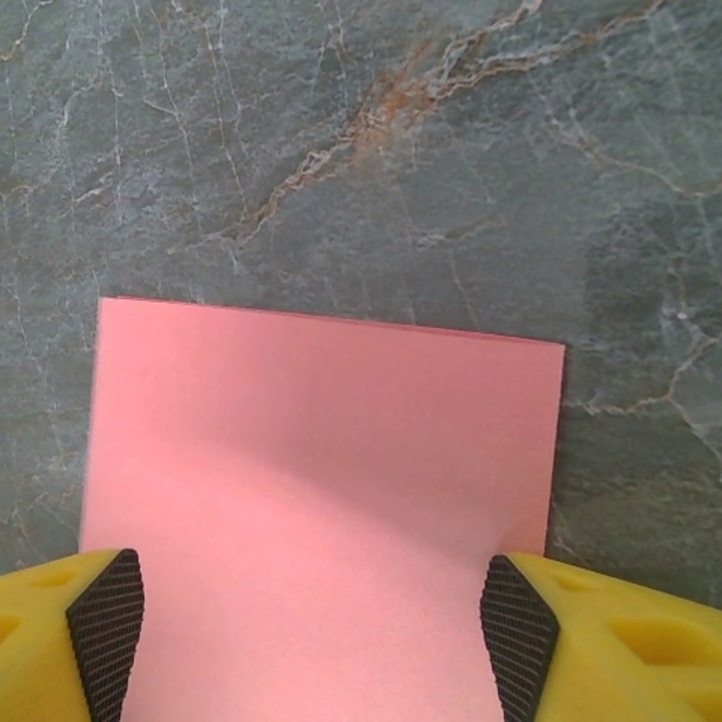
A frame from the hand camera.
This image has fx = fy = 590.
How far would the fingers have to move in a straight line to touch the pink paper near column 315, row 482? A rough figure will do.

2 cm

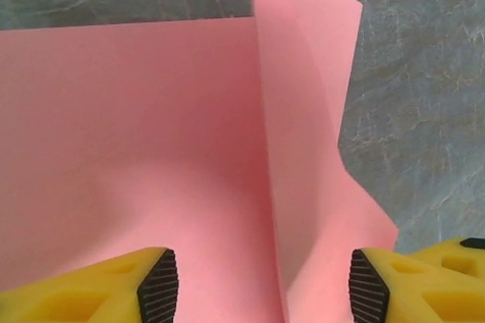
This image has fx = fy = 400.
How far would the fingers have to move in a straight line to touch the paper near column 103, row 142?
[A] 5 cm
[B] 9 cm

[A] 5 cm

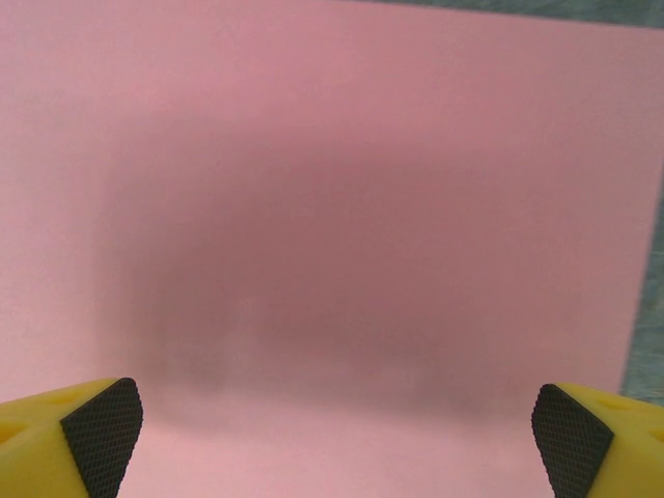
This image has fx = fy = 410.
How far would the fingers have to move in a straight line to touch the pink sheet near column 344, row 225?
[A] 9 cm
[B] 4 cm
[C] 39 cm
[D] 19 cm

[B] 4 cm

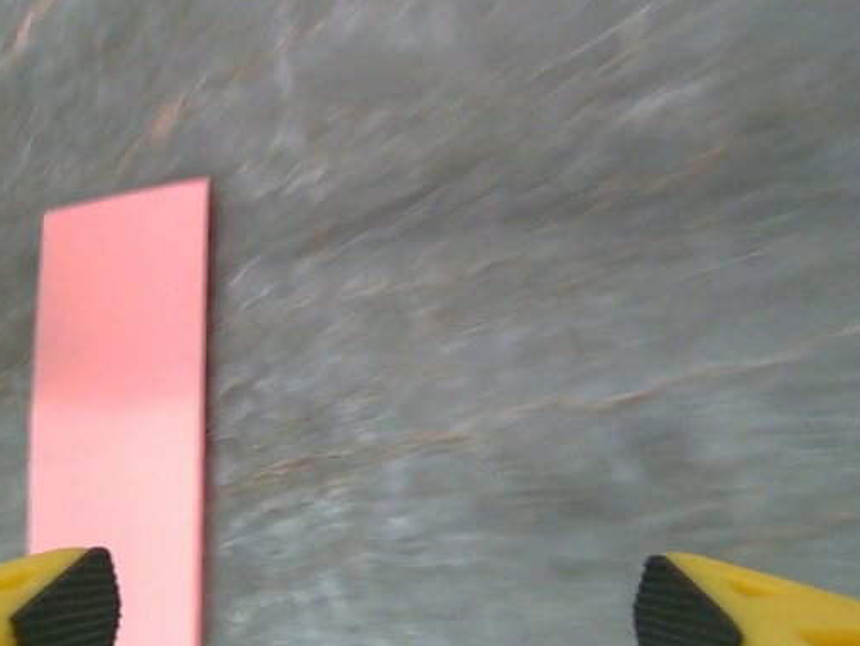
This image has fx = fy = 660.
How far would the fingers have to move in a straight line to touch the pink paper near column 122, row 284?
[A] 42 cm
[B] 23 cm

[B] 23 cm

